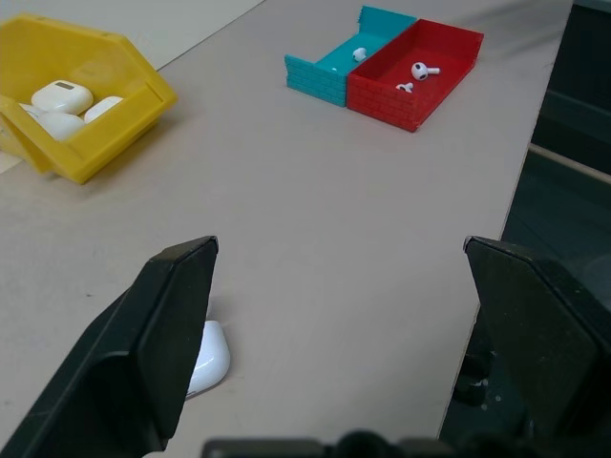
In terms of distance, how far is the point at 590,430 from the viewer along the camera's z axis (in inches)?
2.50

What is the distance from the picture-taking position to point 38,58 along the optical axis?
1.149 ft

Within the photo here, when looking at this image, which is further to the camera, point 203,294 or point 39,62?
point 39,62

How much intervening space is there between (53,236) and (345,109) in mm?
259

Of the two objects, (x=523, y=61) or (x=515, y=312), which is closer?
(x=515, y=312)

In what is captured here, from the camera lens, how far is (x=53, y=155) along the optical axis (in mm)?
254

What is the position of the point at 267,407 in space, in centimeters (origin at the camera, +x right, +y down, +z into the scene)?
(-1.9, 8.9, 18.8)

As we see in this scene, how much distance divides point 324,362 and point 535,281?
0.474ft

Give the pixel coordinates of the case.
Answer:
(205, 355)

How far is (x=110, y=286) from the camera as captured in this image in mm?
236

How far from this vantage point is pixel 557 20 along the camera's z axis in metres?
0.435

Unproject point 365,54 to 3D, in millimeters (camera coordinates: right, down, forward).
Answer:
(62, -186, 390)

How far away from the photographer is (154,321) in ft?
0.212

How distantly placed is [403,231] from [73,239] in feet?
0.754

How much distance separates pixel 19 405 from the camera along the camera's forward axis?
0.193 meters

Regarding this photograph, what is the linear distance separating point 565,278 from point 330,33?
1.435ft

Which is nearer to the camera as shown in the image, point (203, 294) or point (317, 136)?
point (203, 294)

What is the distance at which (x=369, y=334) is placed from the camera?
0.211 meters
